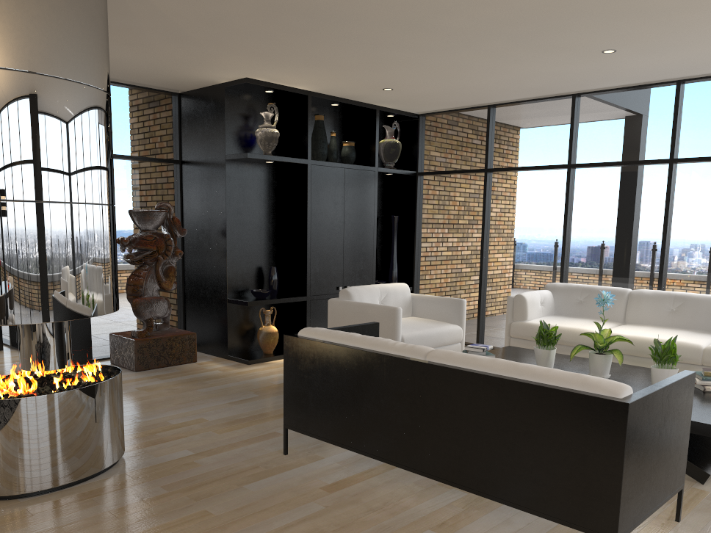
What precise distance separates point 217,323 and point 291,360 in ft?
10.3

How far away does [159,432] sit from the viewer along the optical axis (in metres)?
4.25

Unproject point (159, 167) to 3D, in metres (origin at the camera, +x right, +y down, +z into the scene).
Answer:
(-2.07, -1.03, 6.92)

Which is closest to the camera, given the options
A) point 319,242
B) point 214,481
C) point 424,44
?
point 214,481

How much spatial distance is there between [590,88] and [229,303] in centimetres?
412

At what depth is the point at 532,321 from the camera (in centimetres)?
617

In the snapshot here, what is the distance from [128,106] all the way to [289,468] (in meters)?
4.50

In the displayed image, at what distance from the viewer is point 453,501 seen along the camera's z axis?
325 centimetres

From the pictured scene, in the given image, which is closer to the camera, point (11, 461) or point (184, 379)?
point (11, 461)

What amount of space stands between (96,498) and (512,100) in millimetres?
5820

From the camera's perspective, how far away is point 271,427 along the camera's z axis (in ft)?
14.5

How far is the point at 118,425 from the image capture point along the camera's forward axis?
365cm

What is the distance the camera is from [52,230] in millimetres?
3205

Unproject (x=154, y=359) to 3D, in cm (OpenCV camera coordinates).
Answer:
(-192, 89, 612)

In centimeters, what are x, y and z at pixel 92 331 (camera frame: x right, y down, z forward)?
(-264, 65, 645)

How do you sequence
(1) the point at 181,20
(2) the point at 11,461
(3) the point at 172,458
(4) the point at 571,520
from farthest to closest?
(1) the point at 181,20 > (3) the point at 172,458 > (2) the point at 11,461 > (4) the point at 571,520

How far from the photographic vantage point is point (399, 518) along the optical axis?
9.96 ft

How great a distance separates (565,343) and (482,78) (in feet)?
8.29

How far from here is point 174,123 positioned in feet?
23.1

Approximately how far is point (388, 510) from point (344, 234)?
4.43 m

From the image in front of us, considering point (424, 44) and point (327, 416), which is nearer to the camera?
point (327, 416)

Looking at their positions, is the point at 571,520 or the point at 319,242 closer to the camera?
the point at 571,520

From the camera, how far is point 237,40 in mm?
4972
